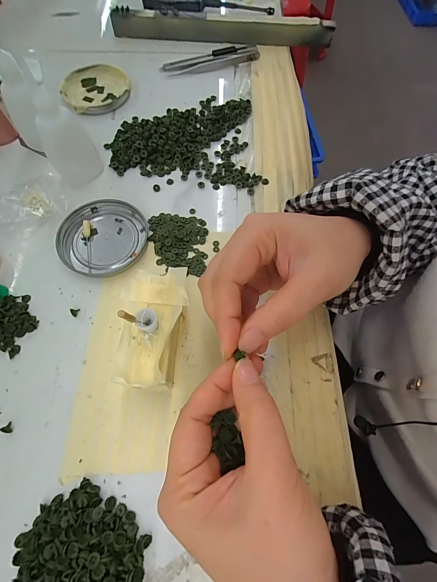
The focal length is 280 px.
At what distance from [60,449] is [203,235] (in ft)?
0.66

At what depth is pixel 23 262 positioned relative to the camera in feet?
0.83

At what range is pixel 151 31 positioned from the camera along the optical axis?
1.254ft

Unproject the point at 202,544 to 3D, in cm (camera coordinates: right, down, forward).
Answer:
(-0.7, 11.1, 12.5)

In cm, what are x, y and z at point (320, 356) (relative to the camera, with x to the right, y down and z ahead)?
(8.1, 5.2, 22.3)

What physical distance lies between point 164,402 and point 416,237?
0.800ft

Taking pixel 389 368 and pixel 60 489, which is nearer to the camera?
pixel 60 489

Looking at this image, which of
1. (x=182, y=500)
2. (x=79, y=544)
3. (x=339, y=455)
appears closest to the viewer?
(x=182, y=500)

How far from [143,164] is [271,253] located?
20.3 centimetres

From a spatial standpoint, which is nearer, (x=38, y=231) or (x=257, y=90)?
(x=38, y=231)

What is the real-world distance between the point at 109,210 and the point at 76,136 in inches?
2.69

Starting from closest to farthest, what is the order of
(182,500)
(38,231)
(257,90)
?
1. (182,500)
2. (38,231)
3. (257,90)

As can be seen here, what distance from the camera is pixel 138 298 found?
0.21 meters

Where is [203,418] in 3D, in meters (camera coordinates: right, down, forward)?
(-0.008, 0.067, 0.150)

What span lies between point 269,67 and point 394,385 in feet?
1.30

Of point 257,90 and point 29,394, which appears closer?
point 29,394

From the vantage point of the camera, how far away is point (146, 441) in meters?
0.20

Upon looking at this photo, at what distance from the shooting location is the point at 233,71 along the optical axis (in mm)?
363

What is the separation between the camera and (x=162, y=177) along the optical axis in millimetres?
293

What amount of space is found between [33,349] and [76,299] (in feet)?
0.16

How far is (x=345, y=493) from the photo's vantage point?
0.618 feet

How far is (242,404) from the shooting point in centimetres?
14.2

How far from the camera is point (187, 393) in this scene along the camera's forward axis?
0.21 meters
